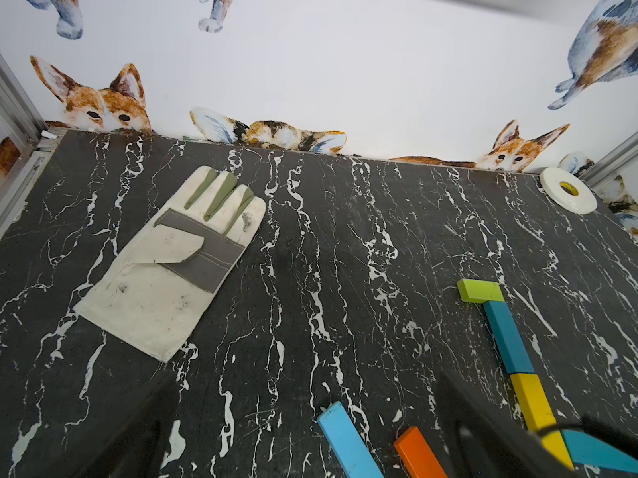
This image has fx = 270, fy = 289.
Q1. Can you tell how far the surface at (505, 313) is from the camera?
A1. Maybe 40 centimeters.

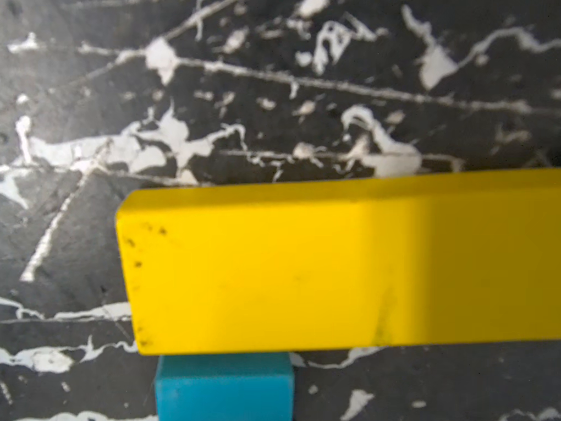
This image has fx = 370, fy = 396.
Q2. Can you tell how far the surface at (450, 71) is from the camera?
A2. Maybe 8 centimeters.

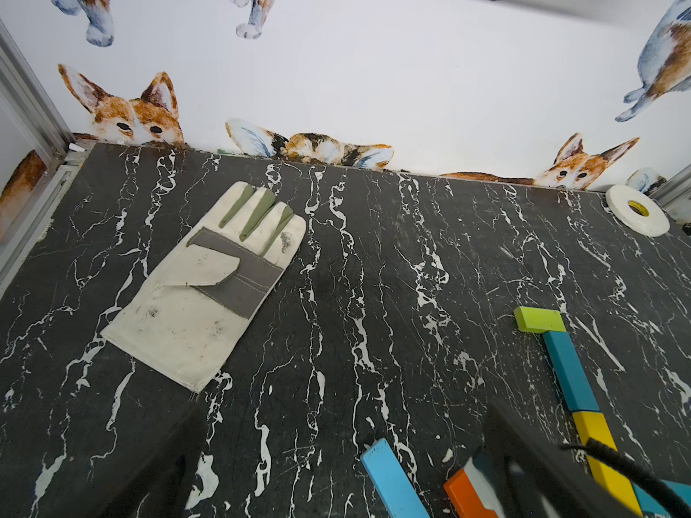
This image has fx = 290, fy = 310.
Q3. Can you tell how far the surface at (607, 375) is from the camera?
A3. Maybe 39 centimeters.

